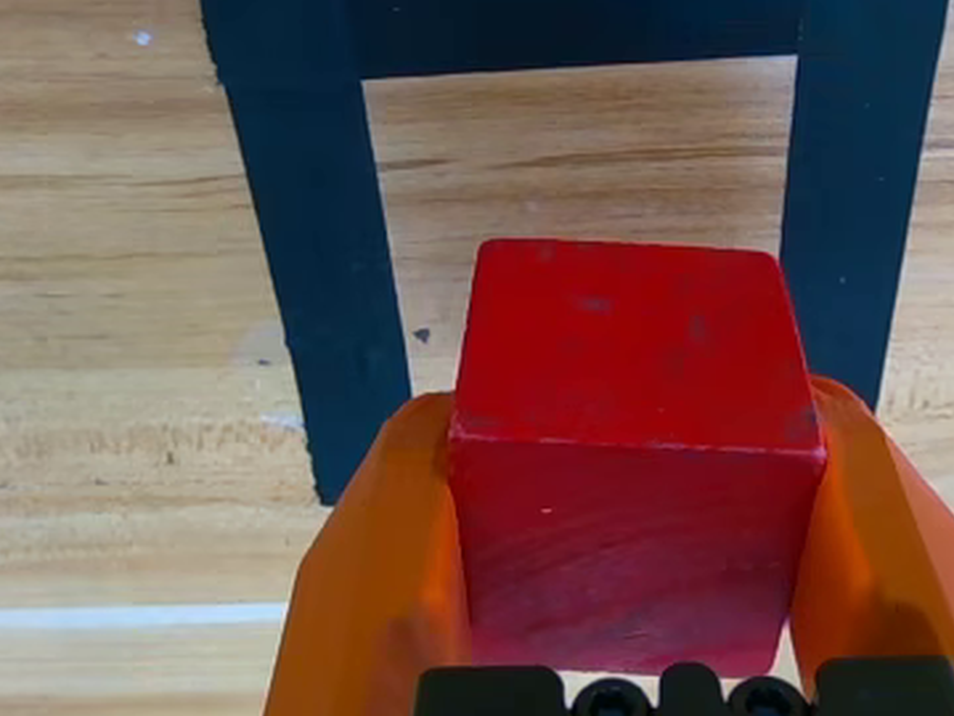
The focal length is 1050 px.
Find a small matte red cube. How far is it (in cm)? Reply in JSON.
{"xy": [637, 436], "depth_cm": 11.5}
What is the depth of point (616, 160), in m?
0.16
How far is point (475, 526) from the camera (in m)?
0.12
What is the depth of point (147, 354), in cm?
17.8
